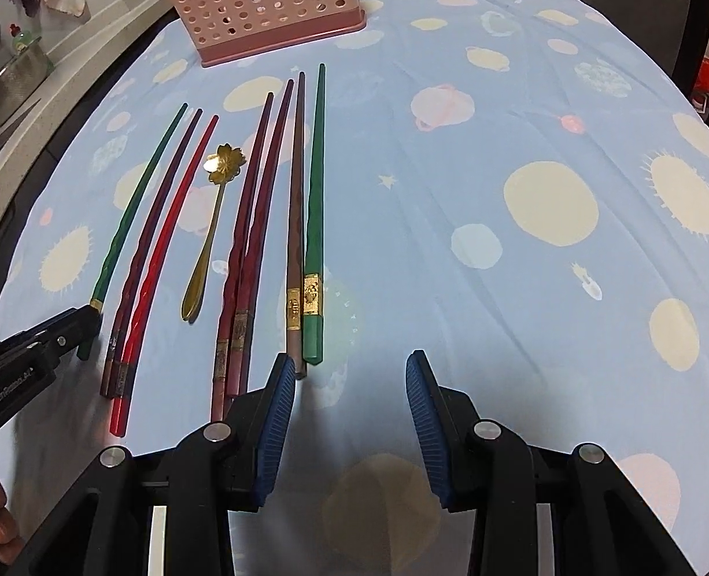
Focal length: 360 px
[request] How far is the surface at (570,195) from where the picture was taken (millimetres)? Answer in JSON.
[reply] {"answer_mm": 158}
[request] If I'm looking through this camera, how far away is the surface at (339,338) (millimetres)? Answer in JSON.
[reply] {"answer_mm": 150}
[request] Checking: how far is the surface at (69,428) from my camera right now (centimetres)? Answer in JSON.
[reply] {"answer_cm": 15.2}
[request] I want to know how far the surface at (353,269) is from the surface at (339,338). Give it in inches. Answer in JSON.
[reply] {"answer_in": 1.3}
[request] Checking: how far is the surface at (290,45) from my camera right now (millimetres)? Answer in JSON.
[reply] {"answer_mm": 294}
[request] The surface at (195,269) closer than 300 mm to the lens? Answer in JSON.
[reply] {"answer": true}
